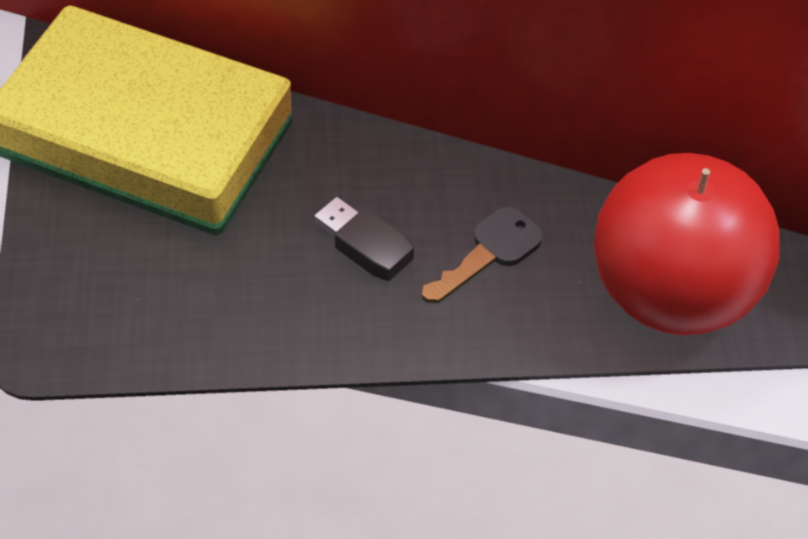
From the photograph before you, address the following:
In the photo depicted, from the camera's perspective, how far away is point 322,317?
560mm

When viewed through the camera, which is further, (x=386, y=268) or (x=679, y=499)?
(x=679, y=499)

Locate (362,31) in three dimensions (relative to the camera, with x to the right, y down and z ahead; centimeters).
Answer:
(-1.5, -8.8, 58.3)

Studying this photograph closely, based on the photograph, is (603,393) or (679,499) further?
(679,499)

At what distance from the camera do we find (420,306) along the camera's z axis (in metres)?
0.56

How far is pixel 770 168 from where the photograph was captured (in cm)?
56.6

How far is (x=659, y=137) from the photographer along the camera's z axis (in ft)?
1.88

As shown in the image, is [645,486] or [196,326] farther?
[645,486]

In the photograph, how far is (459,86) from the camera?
0.59 meters

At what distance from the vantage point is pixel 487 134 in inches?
23.75

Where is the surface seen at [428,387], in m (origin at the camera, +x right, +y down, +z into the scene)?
(0.009, 0.042, 0.563)

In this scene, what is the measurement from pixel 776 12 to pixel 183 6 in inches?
8.92

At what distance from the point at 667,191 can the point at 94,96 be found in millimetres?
214

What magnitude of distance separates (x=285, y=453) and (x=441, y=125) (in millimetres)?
928

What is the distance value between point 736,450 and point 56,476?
1.04 m

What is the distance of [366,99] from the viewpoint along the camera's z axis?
2.007 feet

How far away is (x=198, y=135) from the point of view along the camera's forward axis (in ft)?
1.89
